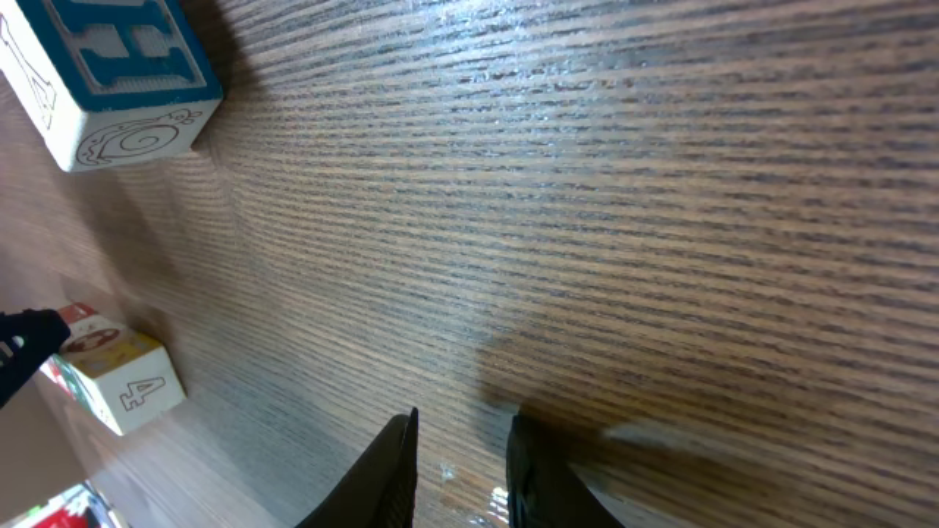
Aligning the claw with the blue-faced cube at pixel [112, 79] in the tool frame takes 2.8 in left and 2.6 in up.
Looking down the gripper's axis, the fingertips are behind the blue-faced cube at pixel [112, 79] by 1.2 in.
